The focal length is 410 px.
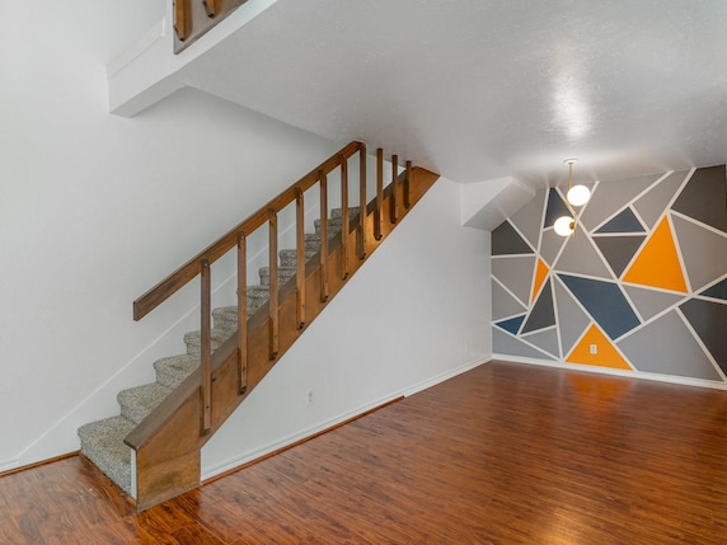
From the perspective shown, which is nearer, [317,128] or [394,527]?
[394,527]

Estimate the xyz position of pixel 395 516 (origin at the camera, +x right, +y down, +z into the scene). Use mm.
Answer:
(182, 1382, 2338)

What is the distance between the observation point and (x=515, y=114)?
320 cm

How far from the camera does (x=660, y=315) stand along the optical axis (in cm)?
528

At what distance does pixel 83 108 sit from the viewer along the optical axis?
9.92ft

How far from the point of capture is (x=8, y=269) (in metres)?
2.73

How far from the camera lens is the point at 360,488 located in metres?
2.63

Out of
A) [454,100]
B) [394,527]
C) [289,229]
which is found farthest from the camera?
[289,229]

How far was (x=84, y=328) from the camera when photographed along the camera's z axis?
10.1 feet

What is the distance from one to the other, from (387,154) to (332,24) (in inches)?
90.0

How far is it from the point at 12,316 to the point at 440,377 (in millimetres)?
4313

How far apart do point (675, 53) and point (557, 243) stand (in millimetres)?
3892

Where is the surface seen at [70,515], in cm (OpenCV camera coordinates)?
(-164, 136, 227)

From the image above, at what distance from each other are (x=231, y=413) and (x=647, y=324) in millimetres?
5217

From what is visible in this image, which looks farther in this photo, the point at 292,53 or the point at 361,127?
the point at 361,127

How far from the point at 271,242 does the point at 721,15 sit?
276cm

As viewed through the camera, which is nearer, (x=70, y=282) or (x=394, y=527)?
(x=394, y=527)

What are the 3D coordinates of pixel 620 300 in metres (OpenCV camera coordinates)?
(3.41, 0.37, 5.54)

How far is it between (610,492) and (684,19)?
2.67 meters

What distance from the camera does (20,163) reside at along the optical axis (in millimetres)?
2762

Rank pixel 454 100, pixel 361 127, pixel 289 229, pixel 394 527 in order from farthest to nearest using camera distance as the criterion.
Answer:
pixel 289 229, pixel 361 127, pixel 454 100, pixel 394 527

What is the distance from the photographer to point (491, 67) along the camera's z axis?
8.18 ft

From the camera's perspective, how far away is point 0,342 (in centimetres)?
271
